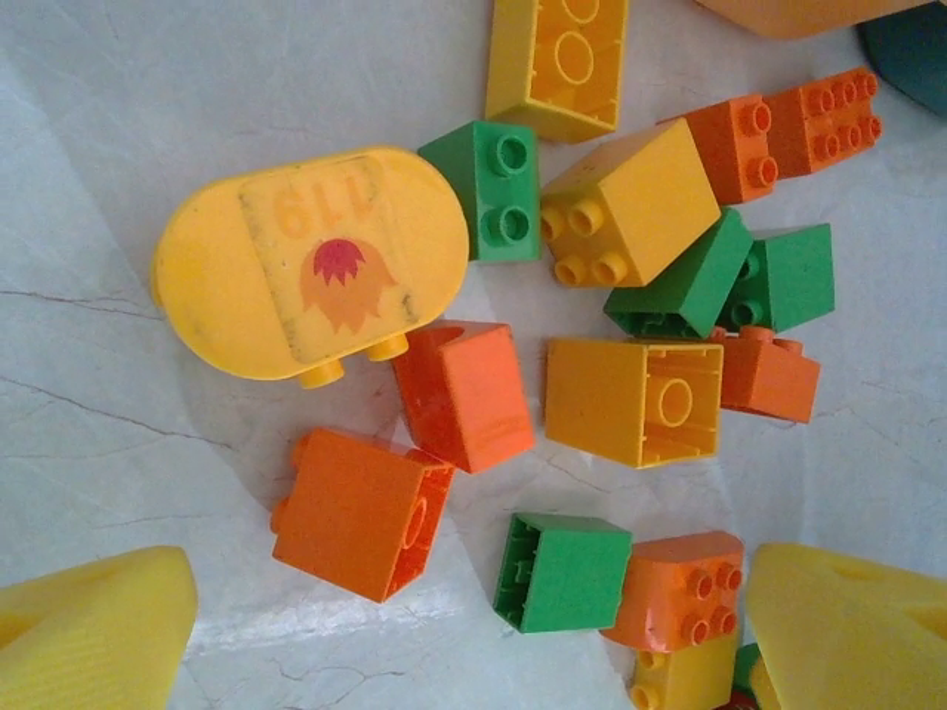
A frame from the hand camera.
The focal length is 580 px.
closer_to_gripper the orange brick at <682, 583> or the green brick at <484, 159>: The green brick.
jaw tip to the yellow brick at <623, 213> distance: 10 centimetres.
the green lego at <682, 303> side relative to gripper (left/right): Right.
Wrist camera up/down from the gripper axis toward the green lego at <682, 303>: Up.
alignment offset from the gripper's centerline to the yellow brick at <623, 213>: Right: 4 centimetres and up: 4 centimetres.
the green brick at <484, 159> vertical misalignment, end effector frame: Up: 5 centimetres.
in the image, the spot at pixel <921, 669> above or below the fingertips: Below.
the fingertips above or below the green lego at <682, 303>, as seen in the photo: Below.
